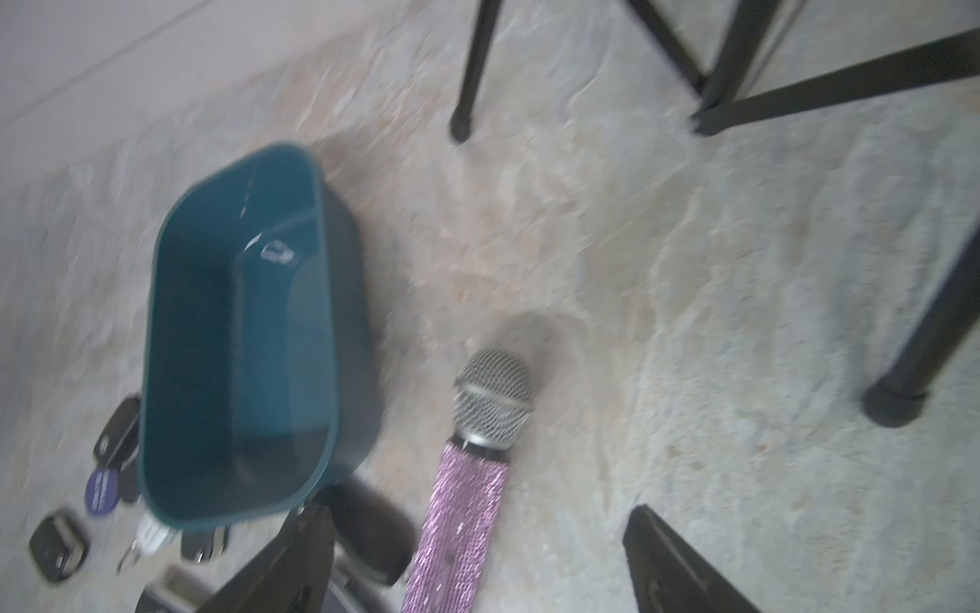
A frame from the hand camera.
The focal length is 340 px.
> How far should you strafe to line up with the box near (212, 345)? (in inches) A rough figure will do. Reply in plain English.
Roughly 9 inches left.
> Determine the displacement, expressed in the gripper frame, that brings the fingertips to the pink glitter microphone near (466, 525). (in inches) A rough figure will do. Reply in plain English.
Move 0 inches left, 4 inches down and 2 inches forward.
> I'd like the distance from the camera to the box near (212, 345). (in inches) A rough figure will do. Reply in plain English.
The box near (212, 345) sits about 11 inches away.
